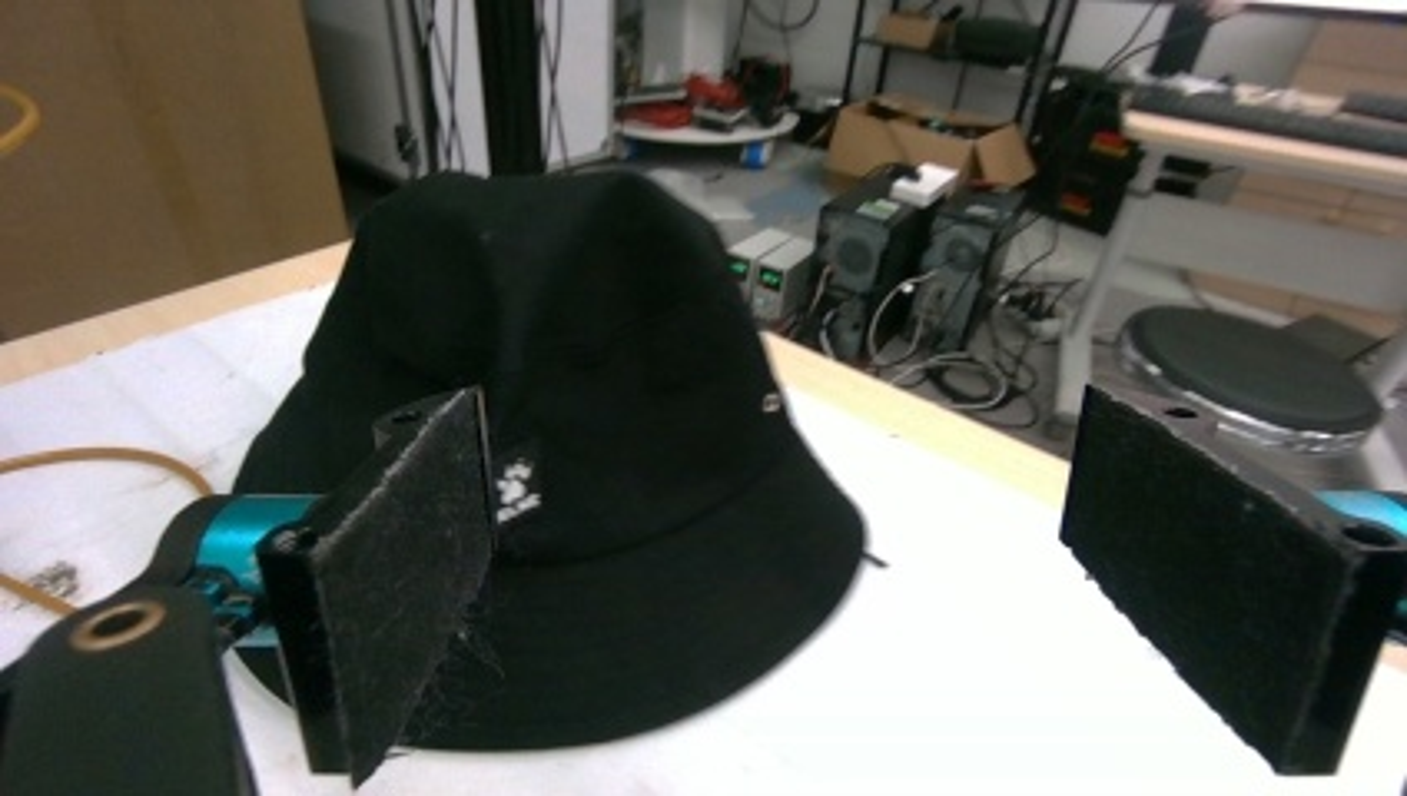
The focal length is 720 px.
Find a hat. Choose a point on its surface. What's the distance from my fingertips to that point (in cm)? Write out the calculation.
Where the fingertips would meet: at (760, 438), depth ~ 11.2 cm
Hat: at (539, 290), depth ~ 25.5 cm
Ahead = object depth - fingertip depth = 25.5 - 11.2 = 14.3 cm
Right of the fingertips ~ -6.7 cm
Down from the fingertips ~ -4.4 cm
Total distance = sqrt(ahead**2 + right**2 + down**2) = sqrt(14.3**2 + (-6.7)**2 + (-4.4)**2) = 16.4 cm
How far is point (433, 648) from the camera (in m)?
0.083
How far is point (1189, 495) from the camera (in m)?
0.079
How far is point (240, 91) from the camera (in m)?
1.501
